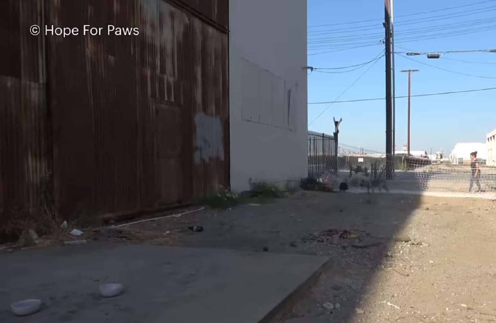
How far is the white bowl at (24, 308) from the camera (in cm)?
381.2
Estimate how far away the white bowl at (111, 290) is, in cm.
426.6
